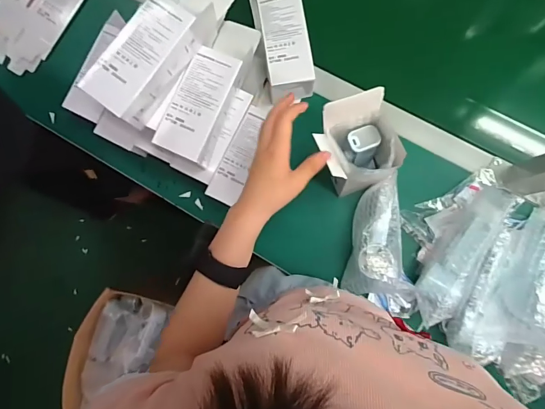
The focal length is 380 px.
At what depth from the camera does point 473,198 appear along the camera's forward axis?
1.952 feet

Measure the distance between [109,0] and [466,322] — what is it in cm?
84.8

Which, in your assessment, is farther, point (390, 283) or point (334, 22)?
point (334, 22)

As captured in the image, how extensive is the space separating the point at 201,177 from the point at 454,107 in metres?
0.84

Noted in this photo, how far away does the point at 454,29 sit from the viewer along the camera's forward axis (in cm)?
96.3

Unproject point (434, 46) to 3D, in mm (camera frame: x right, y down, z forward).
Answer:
(440, -430, 1025)

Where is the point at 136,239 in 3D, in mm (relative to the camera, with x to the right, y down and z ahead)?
(-546, 141, 1514)

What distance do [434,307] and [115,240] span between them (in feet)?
4.32

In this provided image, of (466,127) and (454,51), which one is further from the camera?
(466,127)

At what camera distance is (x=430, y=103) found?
1130 millimetres

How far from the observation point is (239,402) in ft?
0.64

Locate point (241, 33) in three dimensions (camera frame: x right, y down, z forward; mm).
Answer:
(-51, -285, 628)

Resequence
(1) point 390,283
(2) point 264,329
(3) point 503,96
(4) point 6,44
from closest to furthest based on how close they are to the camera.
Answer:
(2) point 264,329 → (1) point 390,283 → (4) point 6,44 → (3) point 503,96

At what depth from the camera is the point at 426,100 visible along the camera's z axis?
113.4cm

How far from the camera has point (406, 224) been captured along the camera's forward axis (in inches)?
24.32

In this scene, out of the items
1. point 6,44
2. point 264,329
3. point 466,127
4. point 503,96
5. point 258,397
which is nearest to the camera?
point 258,397

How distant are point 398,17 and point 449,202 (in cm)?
66.2

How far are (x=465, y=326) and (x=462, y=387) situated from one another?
0.31 metres

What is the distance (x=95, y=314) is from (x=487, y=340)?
1.02m

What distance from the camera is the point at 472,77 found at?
100.8 cm

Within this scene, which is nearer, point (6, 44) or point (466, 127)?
point (6, 44)

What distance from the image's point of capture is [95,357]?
114.1cm

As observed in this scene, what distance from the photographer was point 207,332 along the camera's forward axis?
43.1 centimetres
